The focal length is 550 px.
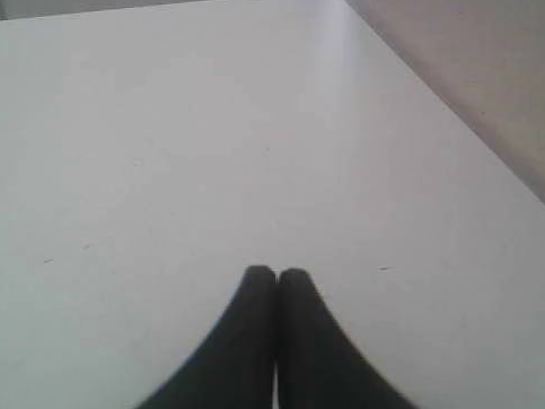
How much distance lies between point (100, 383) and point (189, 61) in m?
0.344

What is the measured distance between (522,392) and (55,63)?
1.583ft

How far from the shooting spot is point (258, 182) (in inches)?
15.25

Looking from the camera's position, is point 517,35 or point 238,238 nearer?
point 238,238

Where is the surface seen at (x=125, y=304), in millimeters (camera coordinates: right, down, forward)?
(-80, 54, 312)

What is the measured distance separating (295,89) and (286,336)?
405mm

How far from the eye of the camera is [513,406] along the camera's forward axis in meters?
0.262

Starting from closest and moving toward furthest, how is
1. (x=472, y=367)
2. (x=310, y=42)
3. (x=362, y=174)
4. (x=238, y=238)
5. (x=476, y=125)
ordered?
(x=472, y=367) → (x=238, y=238) → (x=362, y=174) → (x=476, y=125) → (x=310, y=42)

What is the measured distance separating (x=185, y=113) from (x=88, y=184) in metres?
0.108

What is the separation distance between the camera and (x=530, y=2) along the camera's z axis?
659mm

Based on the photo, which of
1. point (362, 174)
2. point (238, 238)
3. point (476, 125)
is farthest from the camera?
point (476, 125)

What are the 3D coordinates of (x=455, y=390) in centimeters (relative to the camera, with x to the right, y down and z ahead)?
(8.5, 8.6, 26.8)

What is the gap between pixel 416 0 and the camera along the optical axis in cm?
68.1

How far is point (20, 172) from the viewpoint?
0.406m

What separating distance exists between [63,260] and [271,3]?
426 millimetres

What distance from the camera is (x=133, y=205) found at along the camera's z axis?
37.4 cm

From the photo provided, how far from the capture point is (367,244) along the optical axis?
1.113 feet

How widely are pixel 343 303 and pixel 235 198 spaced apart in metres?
0.110

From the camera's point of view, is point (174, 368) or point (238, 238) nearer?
point (174, 368)

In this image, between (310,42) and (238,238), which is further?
(310,42)

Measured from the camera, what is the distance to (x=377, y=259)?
1.082ft

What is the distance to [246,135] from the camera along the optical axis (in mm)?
433

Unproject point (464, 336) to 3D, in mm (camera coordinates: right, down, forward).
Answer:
(97, 66, 289)
